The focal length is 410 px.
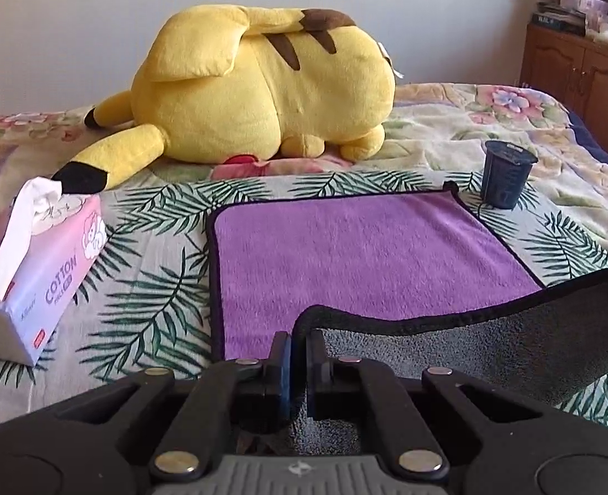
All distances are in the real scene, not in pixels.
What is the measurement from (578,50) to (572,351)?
1.628 m

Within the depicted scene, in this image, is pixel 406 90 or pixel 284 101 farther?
pixel 406 90

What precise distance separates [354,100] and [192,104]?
22.2 cm

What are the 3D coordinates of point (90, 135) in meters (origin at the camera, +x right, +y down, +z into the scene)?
(-0.368, -0.192, 0.627)

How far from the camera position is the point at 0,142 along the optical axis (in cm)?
55.4

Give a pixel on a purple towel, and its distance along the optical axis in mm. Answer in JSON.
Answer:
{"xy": [365, 249], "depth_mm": 363}

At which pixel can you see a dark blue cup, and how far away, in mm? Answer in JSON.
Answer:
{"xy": [508, 174], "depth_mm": 425}

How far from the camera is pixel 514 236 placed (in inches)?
15.91

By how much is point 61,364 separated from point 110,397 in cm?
20.9

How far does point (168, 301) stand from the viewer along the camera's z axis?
11.88 inches

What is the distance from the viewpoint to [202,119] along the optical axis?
0.496 m

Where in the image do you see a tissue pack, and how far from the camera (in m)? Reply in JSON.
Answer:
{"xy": [26, 270], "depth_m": 0.236}

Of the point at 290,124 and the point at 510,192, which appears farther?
the point at 290,124

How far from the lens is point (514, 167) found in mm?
418

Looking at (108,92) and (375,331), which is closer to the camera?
(375,331)

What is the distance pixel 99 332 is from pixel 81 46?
1450 millimetres

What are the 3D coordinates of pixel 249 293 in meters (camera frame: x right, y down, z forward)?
(-0.041, 0.034, 0.307)

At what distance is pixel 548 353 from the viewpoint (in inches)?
7.71

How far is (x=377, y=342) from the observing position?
175 mm

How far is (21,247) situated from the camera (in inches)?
9.28

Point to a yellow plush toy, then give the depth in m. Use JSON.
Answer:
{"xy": [265, 82], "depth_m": 0.523}
